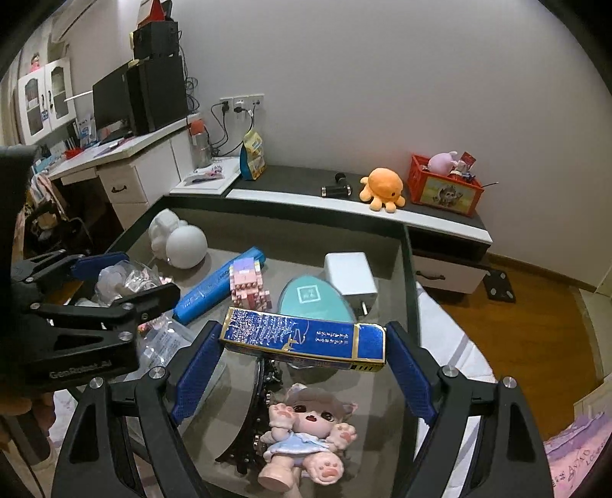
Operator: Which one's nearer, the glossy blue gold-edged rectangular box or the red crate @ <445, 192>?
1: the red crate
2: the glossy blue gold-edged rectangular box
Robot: 2: the glossy blue gold-edged rectangular box
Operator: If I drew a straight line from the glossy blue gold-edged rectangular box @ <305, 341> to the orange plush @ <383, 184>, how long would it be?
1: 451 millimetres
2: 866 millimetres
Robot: 2: 866 millimetres
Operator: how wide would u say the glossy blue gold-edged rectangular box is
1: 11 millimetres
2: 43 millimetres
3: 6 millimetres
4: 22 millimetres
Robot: 4: 22 millimetres
